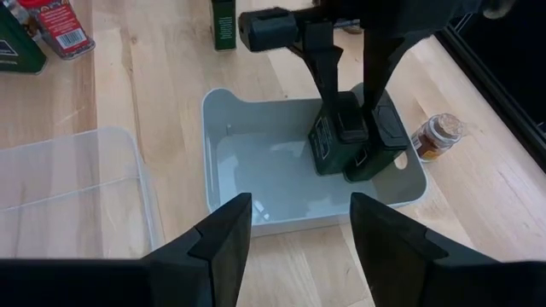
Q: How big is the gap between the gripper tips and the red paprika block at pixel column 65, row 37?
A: 0.395 m
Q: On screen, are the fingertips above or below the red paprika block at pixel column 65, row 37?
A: below
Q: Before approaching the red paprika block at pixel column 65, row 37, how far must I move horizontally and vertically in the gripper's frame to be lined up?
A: 0.273 m to the left, 0.073 m up
